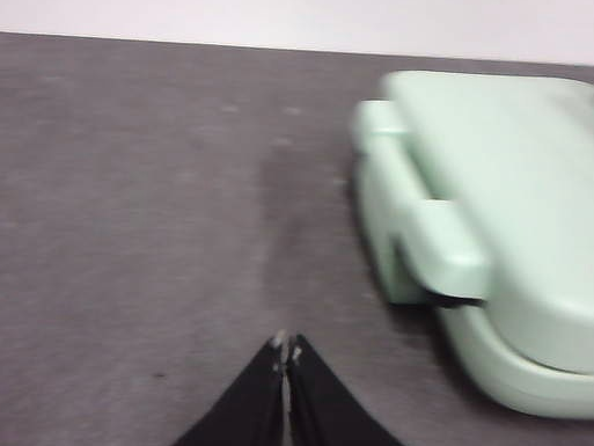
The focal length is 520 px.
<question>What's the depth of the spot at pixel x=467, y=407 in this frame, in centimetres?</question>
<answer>25.9 cm</answer>
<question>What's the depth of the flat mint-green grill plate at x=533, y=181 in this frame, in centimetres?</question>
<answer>26.9 cm</answer>
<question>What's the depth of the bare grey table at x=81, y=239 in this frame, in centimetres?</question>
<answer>33.7 cm</answer>
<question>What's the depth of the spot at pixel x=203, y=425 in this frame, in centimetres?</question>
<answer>8.2 cm</answer>
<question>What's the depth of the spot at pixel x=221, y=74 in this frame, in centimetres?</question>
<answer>59.6 cm</answer>
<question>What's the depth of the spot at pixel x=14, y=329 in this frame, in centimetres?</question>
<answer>27.2 cm</answer>
